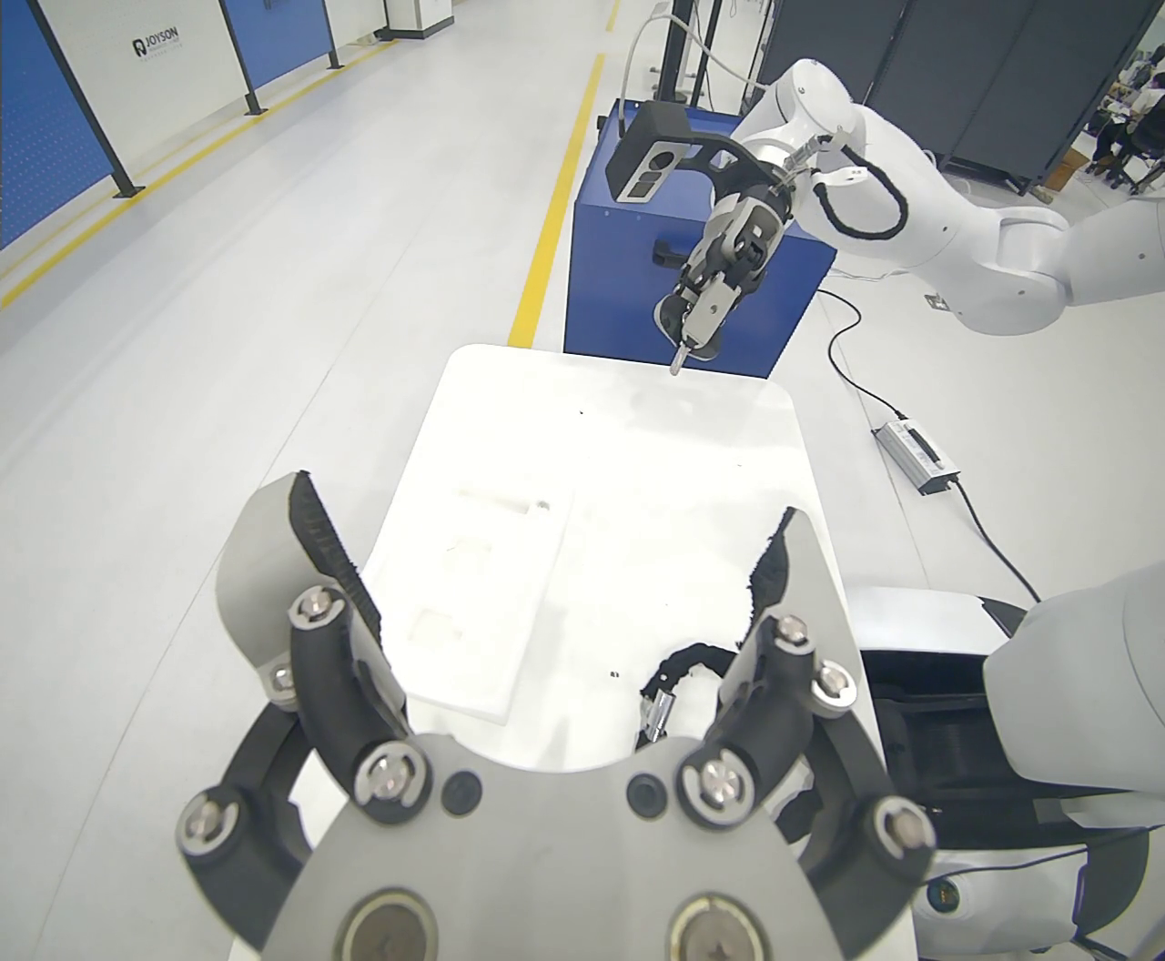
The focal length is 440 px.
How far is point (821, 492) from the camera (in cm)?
139.7
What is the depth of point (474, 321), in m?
1.781
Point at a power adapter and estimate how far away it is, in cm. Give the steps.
Pixel: (920, 459)
Endpoints: (890, 421), (945, 489)
Size in the image = sqrt((945 - 890)**2 + (489 - 421)**2) = 87 px
Real size ~ 28.5 cm
Distance = focal length * real size / size in the image = 440 * 28.5 / 87 = 144.1 cm
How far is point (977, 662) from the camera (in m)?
0.750
